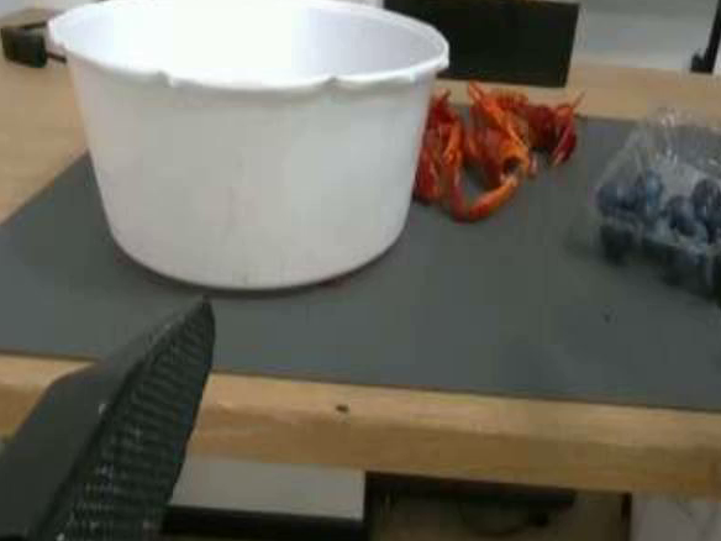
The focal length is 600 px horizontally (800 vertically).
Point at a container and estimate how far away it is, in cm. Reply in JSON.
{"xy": [256, 120], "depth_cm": 27.6}
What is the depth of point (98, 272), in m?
0.33
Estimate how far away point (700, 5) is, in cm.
267.8
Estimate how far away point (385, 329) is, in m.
0.31
